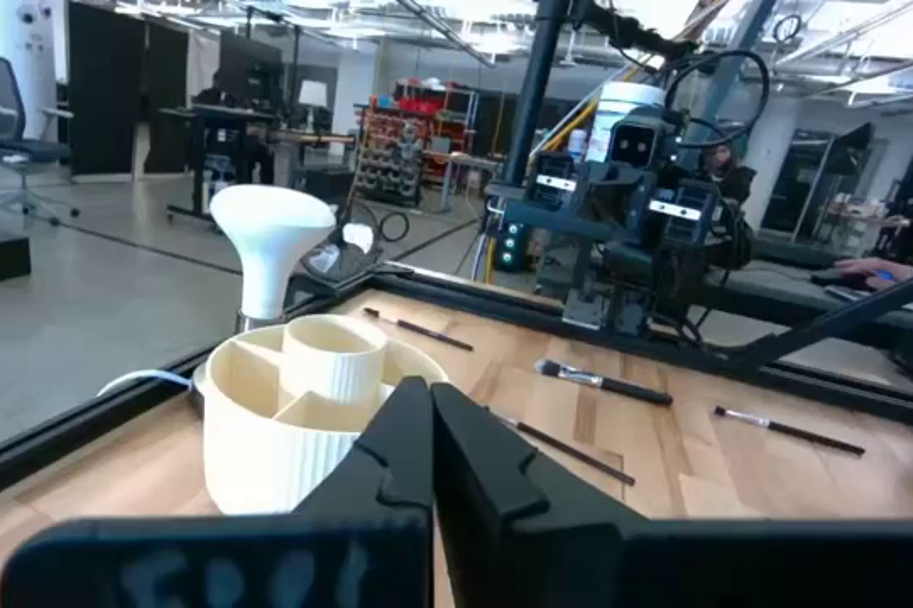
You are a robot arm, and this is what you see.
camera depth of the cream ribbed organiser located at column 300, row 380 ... 273 mm
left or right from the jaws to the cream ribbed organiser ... left
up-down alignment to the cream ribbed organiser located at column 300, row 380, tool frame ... down 72 mm
